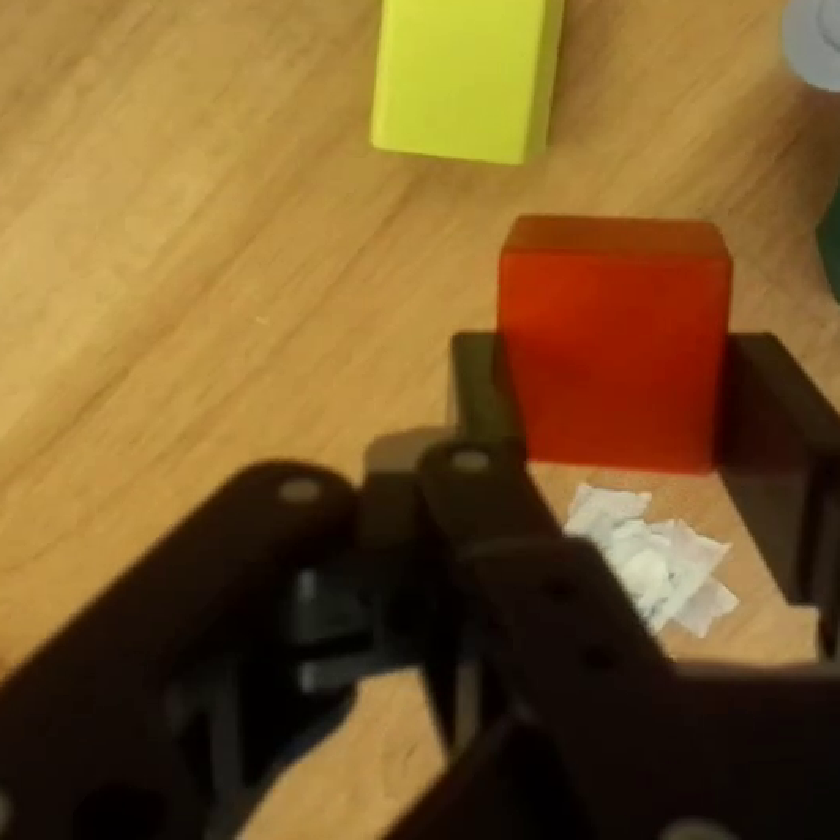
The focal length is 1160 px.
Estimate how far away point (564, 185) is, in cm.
23.4
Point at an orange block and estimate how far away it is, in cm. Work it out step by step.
Location: (613, 285)
Edge pixels: (608, 464), (617, 219)
Apparent span = √((617 - 608)² + (464 - 219)²) = 245 px
Actual span ≈ 3.8 cm
Distance = focal length × actual span / apparent span = 1160 × 3.8 / 245 = 18.0 cm
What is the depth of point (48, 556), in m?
0.259
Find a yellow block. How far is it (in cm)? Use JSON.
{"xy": [472, 13], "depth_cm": 19.8}
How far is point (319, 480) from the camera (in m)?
0.120
